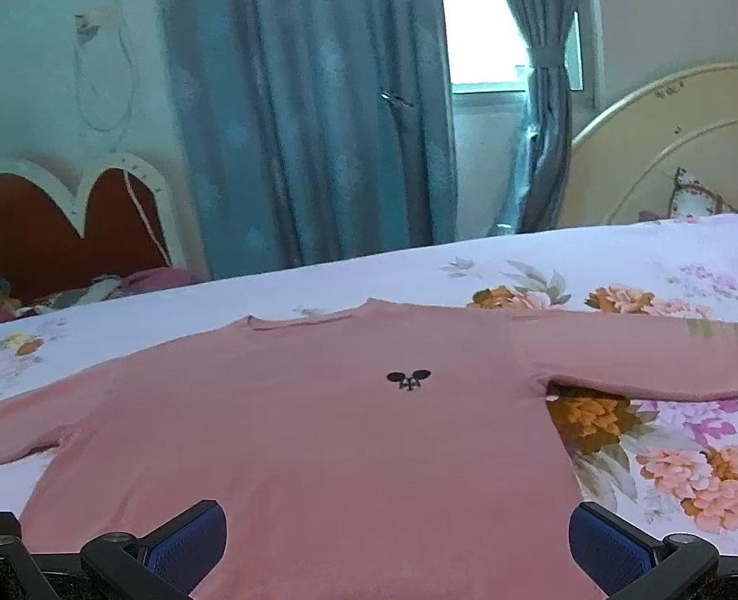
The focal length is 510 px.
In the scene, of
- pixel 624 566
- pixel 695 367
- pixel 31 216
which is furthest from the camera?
pixel 31 216

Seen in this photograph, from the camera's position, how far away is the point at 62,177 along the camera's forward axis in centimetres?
169.2

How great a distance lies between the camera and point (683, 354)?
490 mm

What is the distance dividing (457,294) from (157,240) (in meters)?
1.35

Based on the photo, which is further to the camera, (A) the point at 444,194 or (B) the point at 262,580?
(A) the point at 444,194

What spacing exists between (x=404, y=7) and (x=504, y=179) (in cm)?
64.1

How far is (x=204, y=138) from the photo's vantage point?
1.55 m

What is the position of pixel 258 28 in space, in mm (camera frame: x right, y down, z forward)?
(-339, -843, 1427)

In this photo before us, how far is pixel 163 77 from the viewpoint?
61.47 inches

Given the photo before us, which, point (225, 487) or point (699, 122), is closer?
point (225, 487)

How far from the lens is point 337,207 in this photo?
5.367 feet

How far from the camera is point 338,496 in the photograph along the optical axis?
381 mm

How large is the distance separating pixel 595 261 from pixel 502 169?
974mm

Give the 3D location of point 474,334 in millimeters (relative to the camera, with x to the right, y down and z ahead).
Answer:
(121, 39, 591)

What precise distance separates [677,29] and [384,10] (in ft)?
3.22

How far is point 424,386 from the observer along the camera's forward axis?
1.663 feet

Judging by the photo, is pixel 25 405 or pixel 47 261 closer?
pixel 25 405

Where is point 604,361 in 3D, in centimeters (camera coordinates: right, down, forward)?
(24.5, 5.9, 50.3)

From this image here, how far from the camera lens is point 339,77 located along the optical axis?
1.47 meters

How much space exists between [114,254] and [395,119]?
1081mm

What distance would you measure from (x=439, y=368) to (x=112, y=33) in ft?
5.60

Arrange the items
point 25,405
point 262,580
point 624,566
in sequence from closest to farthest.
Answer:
point 624,566, point 262,580, point 25,405

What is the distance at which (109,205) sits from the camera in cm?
168.1
